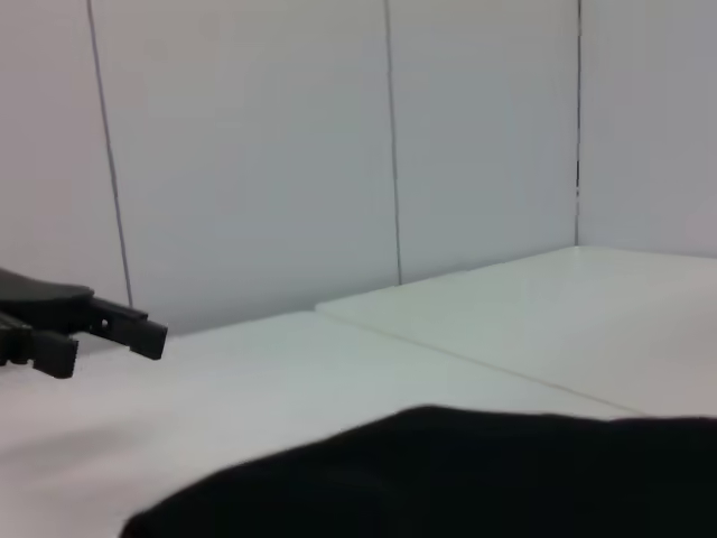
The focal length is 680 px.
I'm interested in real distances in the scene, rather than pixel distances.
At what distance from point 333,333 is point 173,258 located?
23.5 cm

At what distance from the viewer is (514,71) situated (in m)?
1.095

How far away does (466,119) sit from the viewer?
1062 mm

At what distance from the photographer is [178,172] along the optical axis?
2.777ft

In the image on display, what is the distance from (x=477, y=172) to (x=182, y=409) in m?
0.674

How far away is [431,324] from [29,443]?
43.9cm

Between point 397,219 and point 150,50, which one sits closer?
point 150,50

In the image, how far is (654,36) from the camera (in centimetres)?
106.8

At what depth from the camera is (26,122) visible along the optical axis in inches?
29.72

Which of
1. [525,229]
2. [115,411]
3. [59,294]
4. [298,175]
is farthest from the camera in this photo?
[525,229]

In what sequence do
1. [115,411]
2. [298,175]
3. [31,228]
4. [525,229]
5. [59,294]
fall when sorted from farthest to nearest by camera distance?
1. [525,229]
2. [298,175]
3. [31,228]
4. [115,411]
5. [59,294]

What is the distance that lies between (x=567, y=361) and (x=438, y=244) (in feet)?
1.509

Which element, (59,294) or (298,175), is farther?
(298,175)

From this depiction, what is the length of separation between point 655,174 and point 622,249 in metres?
0.144

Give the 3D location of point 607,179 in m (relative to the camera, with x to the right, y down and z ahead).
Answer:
(0.417, -0.156, 1.174)

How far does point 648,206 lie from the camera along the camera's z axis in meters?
1.130

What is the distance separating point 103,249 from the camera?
0.816 metres

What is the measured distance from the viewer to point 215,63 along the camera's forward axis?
2.774 feet

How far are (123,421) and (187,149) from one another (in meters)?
0.399

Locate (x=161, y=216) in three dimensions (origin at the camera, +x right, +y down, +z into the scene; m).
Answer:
(-0.252, -0.067, 0.845)

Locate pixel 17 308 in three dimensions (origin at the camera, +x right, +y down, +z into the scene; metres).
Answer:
(-0.236, 0.026, 0.466)

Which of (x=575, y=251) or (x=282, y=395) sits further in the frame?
(x=575, y=251)

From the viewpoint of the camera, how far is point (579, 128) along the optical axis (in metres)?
1.194
